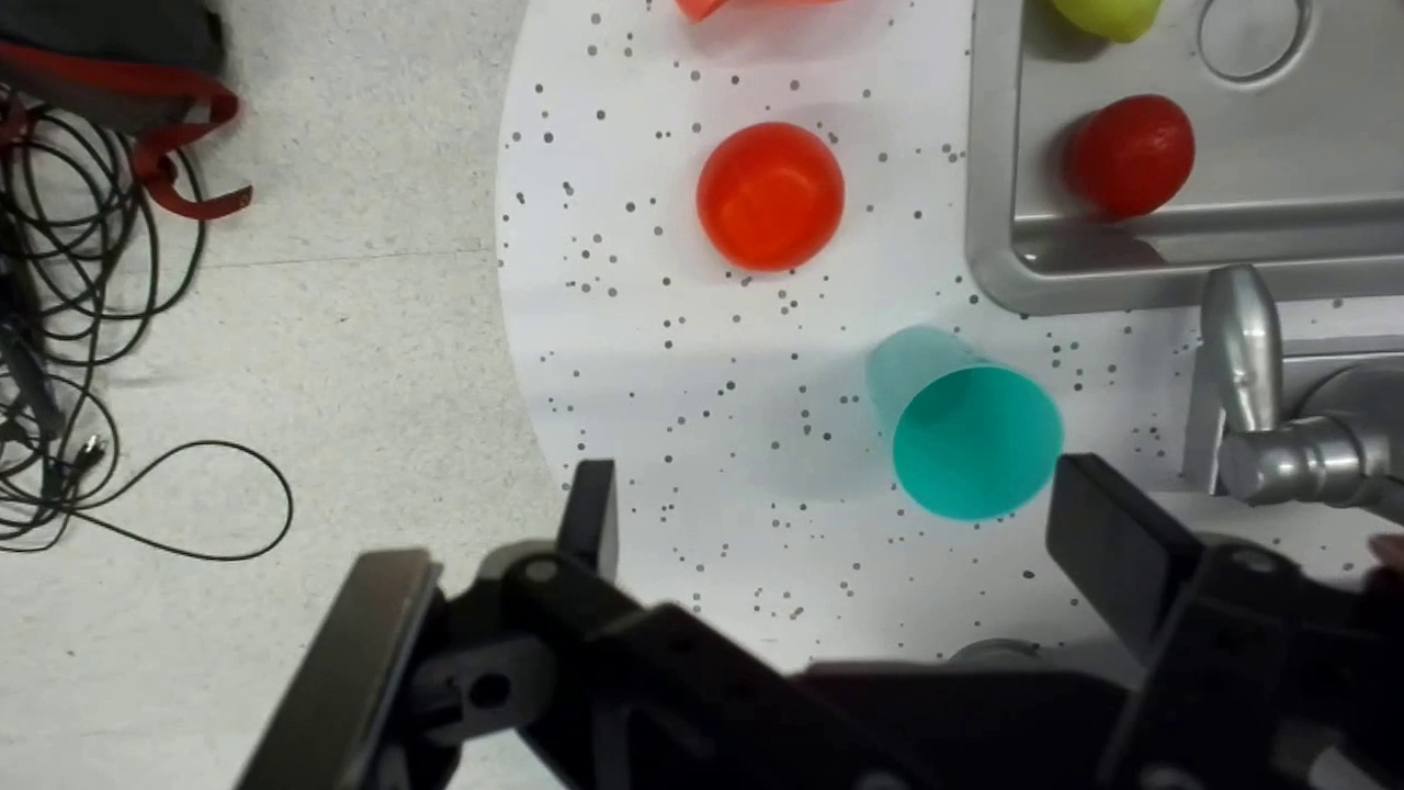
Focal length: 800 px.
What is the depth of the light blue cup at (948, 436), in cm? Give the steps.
Physical span ≈ 4.4 cm
Opposite edges: (914, 499), (990, 361)
Span in the image = √((990 − 914)² + (499 − 361)²) = 158 px
Depth = focal length × physical span ÷ span in the image = 800 × 4.4 ÷ 158 = 22.3 cm
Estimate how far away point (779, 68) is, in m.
0.260
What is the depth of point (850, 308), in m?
0.282
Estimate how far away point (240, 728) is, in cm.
103.1
